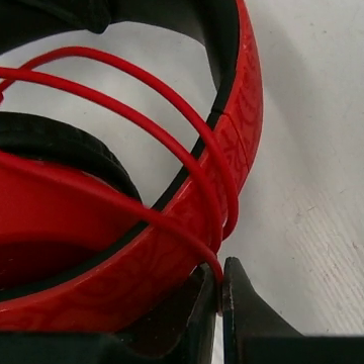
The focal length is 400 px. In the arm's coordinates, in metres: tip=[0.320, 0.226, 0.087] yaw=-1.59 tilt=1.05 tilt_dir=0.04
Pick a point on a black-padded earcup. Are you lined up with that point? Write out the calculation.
Black-padded earcup: at (6, 238)
Going straight down, the gripper lands at: (221, 267)
Error right in the picture: about -0.044 m
Error up in the picture: about 0.003 m
Picture right, in the arm's axes = (cos(yaw), sin(yaw)) = (cos(-1.59), sin(-1.59)) = (-0.019, -1.000)
Picture up, in the arm's axes = (-sin(yaw), cos(yaw)) = (1.000, -0.019)
Move = error right * picture right + error up * picture up = -0.044 * (-0.019, -1.000) + 0.003 * (1.000, -0.019) = (0.004, 0.044) m
Target = tip + move = (0.320, 0.226) + (0.004, 0.044) = (0.324, 0.270) m
Length of the move = sqrt(0.004^2 + 0.044^2) = 0.044 m
Lined up (within 0.02 m)? 0.044 >= 0.02, so no
